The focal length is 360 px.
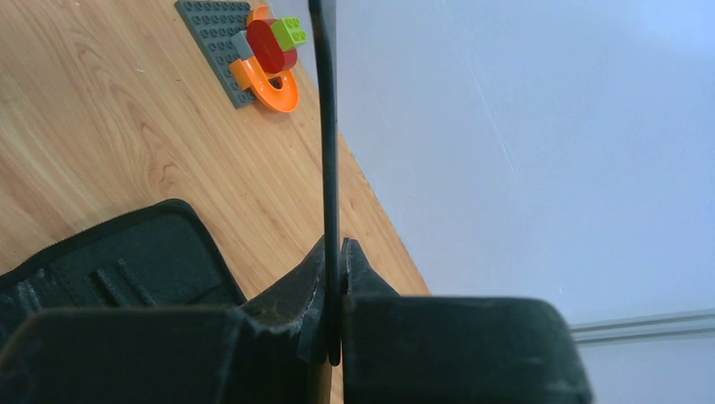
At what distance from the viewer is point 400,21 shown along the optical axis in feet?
1.70

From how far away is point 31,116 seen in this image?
0.25 m

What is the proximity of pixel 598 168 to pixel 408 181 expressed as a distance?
11.32 inches

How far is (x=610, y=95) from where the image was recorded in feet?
1.59

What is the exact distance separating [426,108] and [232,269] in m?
0.38

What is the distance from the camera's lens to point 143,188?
0.30 meters

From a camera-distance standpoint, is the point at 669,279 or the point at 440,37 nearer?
the point at 440,37

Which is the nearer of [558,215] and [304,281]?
[304,281]

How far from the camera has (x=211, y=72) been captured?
1.346ft

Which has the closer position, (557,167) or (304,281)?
(304,281)

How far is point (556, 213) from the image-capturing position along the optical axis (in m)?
0.59

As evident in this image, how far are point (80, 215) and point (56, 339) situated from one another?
0.922 feet

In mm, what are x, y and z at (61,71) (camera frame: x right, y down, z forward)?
(-225, -99, 275)

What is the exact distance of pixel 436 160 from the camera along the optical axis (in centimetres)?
60.5

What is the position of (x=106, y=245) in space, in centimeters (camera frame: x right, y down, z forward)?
(-16.6, 3.1, 24.1)

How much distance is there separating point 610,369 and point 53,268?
76.8cm

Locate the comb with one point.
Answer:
(325, 126)

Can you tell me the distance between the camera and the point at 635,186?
0.53m
